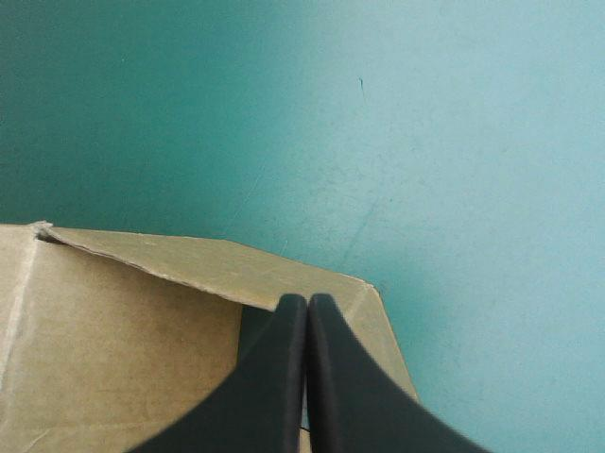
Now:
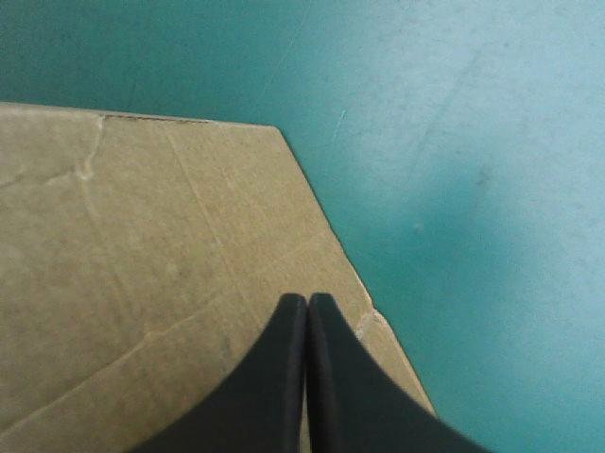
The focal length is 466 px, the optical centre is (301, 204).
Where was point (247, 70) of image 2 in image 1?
[216, 210]
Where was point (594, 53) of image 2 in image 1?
[443, 208]
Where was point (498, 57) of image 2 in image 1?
[386, 208]
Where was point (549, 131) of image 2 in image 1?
[421, 257]
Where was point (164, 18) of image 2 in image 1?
[154, 172]
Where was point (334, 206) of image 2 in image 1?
hidden
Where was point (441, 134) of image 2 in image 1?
[354, 257]
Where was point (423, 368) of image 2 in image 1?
hidden
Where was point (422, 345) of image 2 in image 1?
hidden
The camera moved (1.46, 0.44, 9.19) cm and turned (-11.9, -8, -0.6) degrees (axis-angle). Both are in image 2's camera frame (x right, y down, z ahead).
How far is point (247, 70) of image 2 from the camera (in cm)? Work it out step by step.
Same point in image 1: (216, 210)
Lens distortion: small
With the camera's turn undone = (216, 210) rotated by (11.9, 8, 0.6) degrees = (282, 112)
Parallax in y = 112 - 70 = 42 px
Pixels from centre = 112 - 204 = -92 px
Depth = (focal length × move down - pixels from centre × move ahead) / parallax = (466 × 0.44 - (-92) × 9.19) / 42 = (205.04 - (-845.48)) / 42 = 1050.52 / 42 = 25.0 cm
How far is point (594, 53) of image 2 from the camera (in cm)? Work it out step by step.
Same point in image 1: (443, 208)
Lens distortion: small
With the camera's turn undone = (443, 208) rotated by (11.9, 8, 0.6) degrees = (522, 109)
Parallax in x = 522 - 594 = -72 px
Pixels from centre = 522 - 301 = 221 px
Depth = (focal length × move right - pixels from centre × move ahead) / parallax = (466 × 1.46 - 221 × 9.19) / (-72) = (680.36 - 2030.99) / (-72) = -1350.63 / (-72) = 18.8 cm
